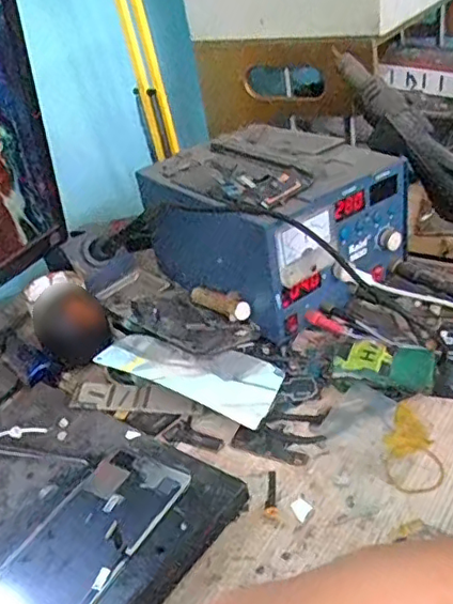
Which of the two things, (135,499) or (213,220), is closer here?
(135,499)

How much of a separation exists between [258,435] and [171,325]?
5.95 inches

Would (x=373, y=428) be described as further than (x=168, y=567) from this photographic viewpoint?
Yes

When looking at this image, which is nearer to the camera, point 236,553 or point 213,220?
point 236,553

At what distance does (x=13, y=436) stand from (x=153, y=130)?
1.431 feet

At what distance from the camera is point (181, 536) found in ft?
1.29

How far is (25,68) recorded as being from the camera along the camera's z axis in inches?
23.77

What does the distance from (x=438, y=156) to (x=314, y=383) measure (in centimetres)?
25.4

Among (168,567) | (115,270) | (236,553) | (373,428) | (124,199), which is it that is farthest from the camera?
(124,199)

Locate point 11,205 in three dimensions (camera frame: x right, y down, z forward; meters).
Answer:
(-0.215, -0.096, 0.635)

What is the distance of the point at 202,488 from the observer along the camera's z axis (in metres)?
0.43

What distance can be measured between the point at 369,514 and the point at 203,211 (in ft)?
1.01

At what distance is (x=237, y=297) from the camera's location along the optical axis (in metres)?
0.59

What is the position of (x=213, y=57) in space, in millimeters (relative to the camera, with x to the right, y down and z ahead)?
(-17, -330, 836)

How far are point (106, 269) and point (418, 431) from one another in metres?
0.39

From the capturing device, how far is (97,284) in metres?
0.71

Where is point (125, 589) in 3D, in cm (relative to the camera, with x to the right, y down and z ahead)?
(-5.9, 16.9, 36.7)

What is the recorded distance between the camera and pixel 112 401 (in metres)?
0.53

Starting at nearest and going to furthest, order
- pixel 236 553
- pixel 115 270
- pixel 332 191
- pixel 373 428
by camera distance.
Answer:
1. pixel 236 553
2. pixel 373 428
3. pixel 332 191
4. pixel 115 270

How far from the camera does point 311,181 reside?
55.6 cm

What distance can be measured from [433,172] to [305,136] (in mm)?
148

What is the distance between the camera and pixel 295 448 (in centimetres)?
47.9

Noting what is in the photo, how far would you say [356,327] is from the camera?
1.898ft
